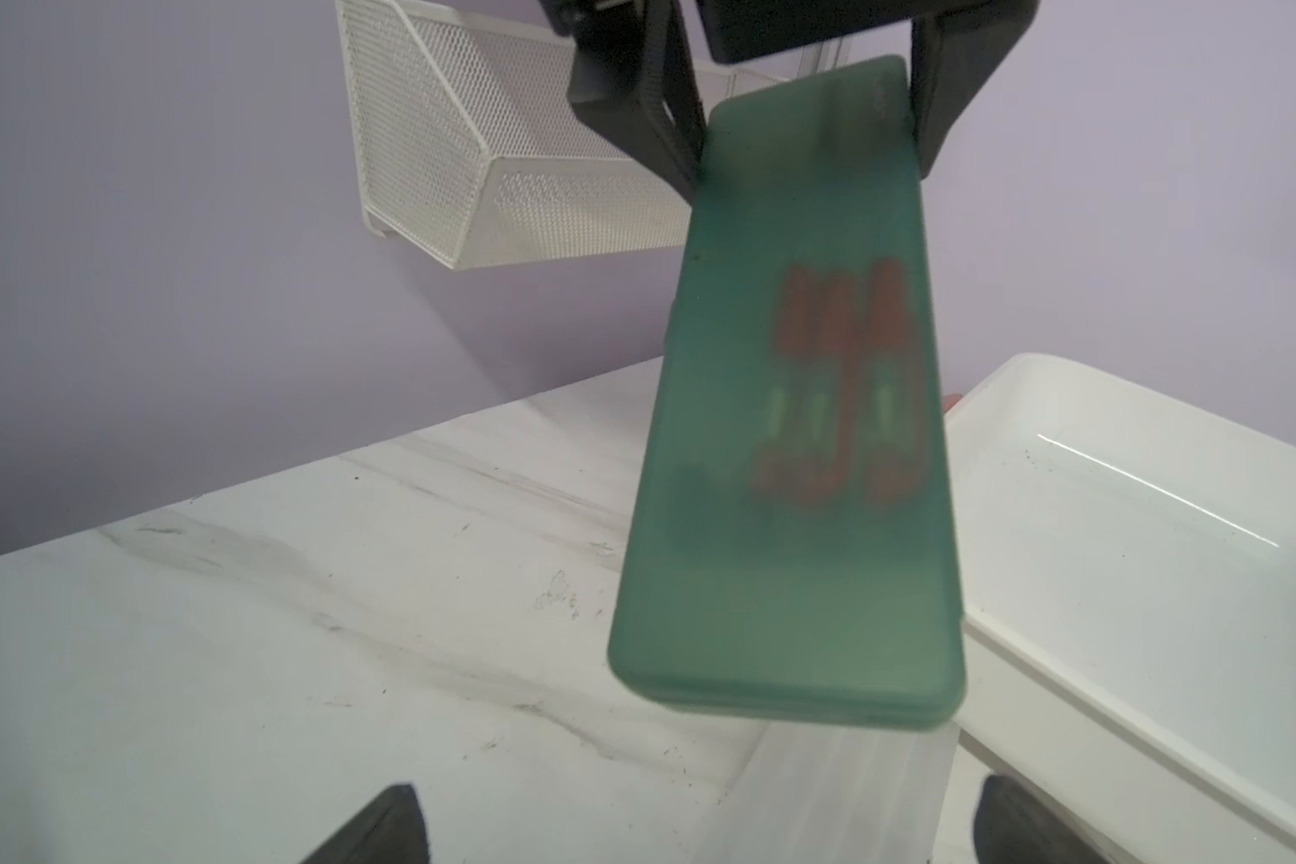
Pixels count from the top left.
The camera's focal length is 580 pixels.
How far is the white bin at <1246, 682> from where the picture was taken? 32.2cm
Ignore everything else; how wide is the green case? 6.7cm
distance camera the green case 11.9cm
